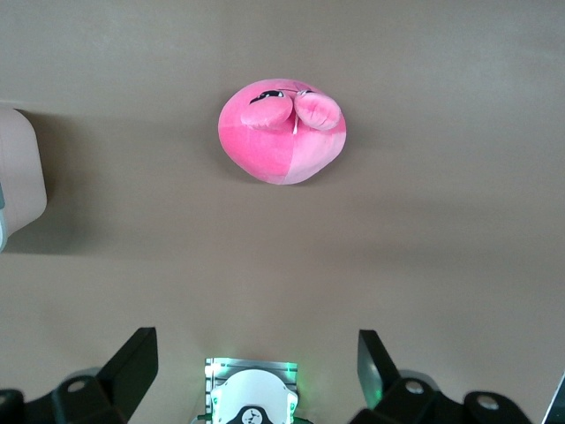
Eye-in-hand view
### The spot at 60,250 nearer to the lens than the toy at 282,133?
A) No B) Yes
A

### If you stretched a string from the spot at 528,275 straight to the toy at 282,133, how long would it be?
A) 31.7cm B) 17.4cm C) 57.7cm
C

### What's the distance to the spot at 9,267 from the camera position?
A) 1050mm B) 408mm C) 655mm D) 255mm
C

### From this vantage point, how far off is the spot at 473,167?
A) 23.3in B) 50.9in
A

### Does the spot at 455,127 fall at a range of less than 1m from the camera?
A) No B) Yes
B

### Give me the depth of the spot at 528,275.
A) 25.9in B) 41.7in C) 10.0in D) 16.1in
A

